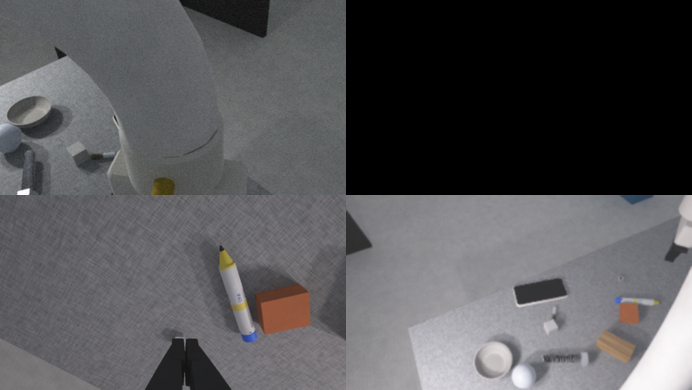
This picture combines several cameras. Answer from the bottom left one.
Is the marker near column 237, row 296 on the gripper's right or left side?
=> right
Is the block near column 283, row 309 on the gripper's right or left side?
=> right
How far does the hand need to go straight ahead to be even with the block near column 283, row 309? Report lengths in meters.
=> 0.103 meters
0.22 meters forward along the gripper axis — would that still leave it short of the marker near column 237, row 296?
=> no
